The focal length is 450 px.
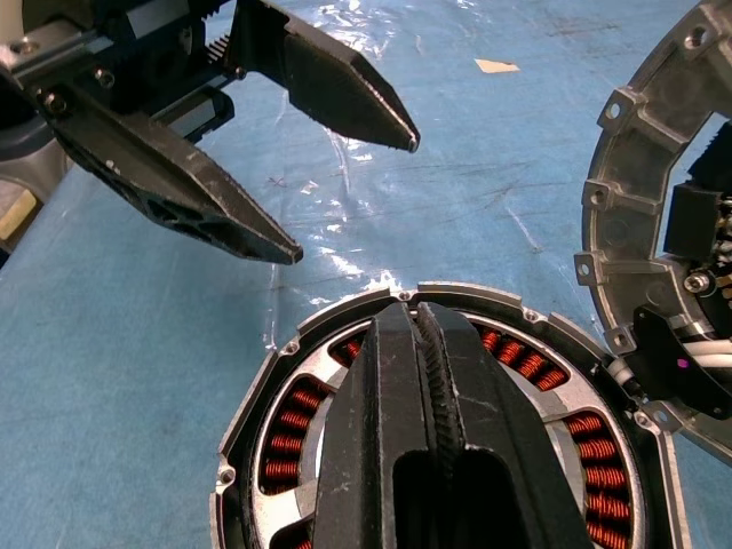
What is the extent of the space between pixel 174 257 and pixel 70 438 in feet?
0.286

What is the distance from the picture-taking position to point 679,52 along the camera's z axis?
0.258 feet

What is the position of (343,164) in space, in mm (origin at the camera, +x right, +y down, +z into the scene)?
(-9, -64, 249)

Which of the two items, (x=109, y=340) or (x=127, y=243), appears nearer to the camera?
(x=109, y=340)

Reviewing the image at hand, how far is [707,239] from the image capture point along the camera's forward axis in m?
0.084

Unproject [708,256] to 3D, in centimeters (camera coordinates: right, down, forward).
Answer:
(6.6, -0.5, 8.4)

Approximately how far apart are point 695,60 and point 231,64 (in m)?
0.135

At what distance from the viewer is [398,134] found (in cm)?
13.6

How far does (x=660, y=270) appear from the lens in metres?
0.091

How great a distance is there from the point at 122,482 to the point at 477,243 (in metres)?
0.157

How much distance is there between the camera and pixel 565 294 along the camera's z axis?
171 millimetres

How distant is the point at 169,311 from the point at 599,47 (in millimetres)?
355

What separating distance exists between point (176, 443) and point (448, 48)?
13.32 inches

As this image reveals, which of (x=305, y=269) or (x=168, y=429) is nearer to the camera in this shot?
(x=168, y=429)

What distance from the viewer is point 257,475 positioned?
0.333ft

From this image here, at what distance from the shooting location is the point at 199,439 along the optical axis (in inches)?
5.63

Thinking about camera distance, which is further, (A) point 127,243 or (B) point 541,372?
(A) point 127,243

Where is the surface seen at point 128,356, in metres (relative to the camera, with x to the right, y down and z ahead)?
(-0.087, 0.028, 0.169)

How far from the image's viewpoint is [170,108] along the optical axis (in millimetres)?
147

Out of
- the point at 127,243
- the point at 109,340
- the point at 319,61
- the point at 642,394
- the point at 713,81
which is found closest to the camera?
the point at 713,81

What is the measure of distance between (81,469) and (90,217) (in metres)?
0.146

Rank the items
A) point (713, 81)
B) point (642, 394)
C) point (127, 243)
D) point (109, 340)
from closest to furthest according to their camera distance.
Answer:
point (713, 81), point (642, 394), point (109, 340), point (127, 243)

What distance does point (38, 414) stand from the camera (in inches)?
6.07
